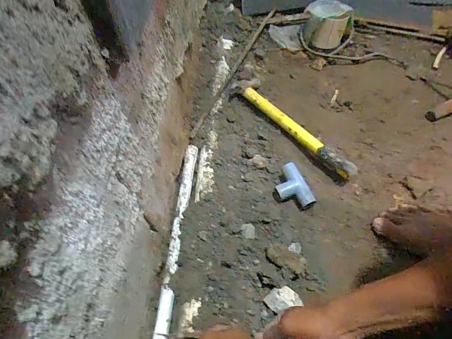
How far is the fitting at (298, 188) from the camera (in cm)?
54.8
